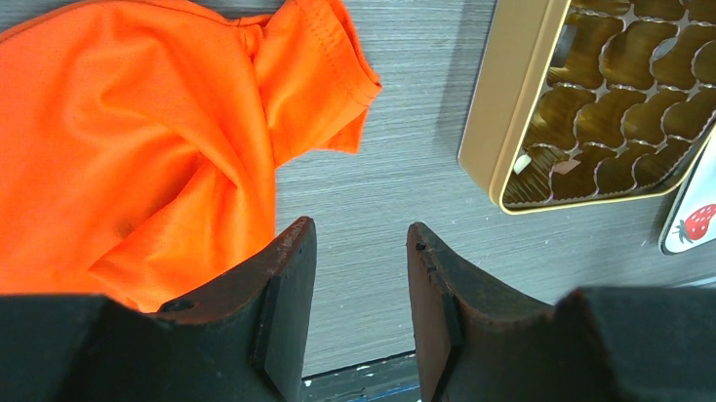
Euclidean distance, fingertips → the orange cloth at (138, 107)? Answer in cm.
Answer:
13.2 cm
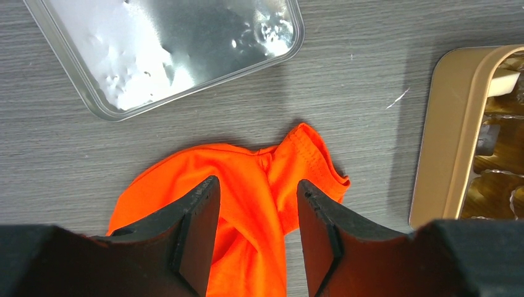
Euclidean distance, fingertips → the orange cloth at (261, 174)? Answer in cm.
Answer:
8.1 cm
